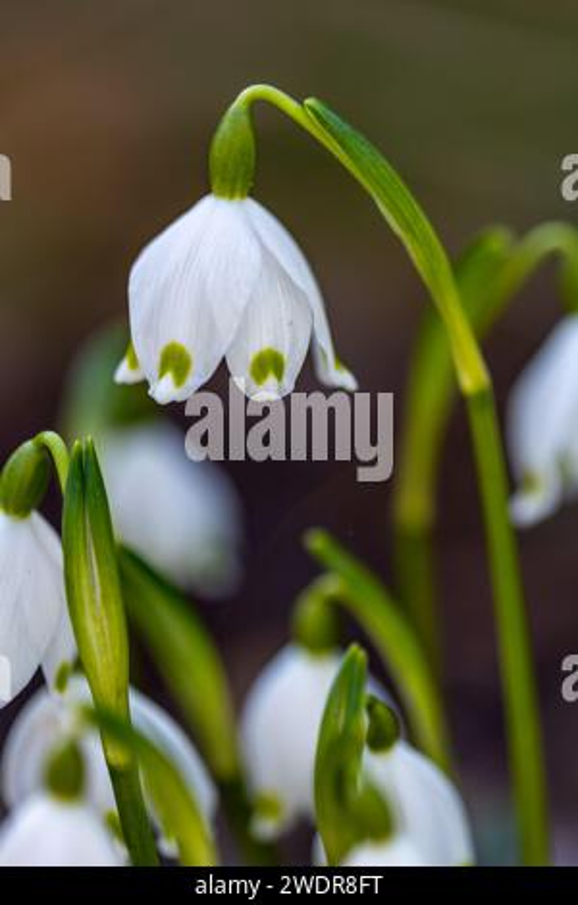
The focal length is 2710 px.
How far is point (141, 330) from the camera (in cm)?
29.0
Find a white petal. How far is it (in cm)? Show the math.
Pixel: (193, 291)
Opposite edges: (157, 397), (224, 201)
Apparent size = √((224 − 157)² + (397 − 201)²) = 207 px
Real size ≈ 2.2 cm
Distance from the camera = focal length × real size ÷ apparent size = 2710 × 2.2 ÷ 207 = 28.8 cm
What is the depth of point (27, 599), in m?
0.29
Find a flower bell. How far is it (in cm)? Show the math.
Pixel: (228, 293)
Opposite edges: (236, 104), (236, 382)
Apparent size = 382 − 104 = 278 px
Real size ≈ 3.0 cm
Distance from the camera = focal length × real size ÷ apparent size = 2710 × 3.0 ÷ 278 = 29.2 cm
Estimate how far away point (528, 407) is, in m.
0.38
